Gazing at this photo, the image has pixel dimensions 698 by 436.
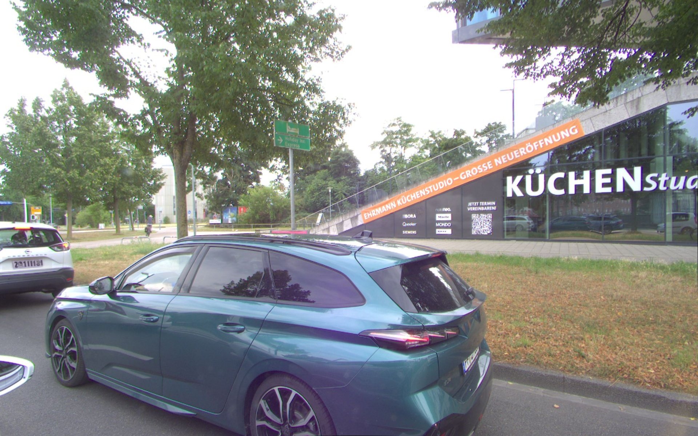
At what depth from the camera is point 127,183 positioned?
35163 mm

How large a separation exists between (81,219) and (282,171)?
42.3 metres

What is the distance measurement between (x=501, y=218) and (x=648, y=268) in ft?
29.7

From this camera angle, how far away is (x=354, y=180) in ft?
177

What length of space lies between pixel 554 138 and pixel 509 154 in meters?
1.91

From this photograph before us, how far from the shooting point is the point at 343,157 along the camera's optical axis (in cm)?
5457

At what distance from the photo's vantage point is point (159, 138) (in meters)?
8.33

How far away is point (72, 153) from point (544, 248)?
3747cm

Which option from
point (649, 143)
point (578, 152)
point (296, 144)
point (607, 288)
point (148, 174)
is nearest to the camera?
point (296, 144)

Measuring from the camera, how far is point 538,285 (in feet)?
23.6

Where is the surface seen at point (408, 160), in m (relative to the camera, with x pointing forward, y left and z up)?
(51.02, -8.38, 8.90)

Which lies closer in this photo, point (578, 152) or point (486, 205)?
point (486, 205)

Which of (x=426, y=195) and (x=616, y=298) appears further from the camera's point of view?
(x=426, y=195)

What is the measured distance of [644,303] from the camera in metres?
5.61

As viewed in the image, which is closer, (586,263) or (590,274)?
(590,274)

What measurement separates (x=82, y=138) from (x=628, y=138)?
138 feet

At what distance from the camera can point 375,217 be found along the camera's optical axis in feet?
70.7

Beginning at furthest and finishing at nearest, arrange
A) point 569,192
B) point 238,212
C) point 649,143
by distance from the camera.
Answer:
point 238,212 > point 649,143 > point 569,192

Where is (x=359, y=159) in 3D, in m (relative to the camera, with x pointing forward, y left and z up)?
(53.77, -1.50, 9.41)

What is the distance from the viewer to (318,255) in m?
2.35

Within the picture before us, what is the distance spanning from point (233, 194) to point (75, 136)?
30.3 meters

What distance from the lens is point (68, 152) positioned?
27864 millimetres

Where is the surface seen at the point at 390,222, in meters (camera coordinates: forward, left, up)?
(20.99, -2.44, 0.11)
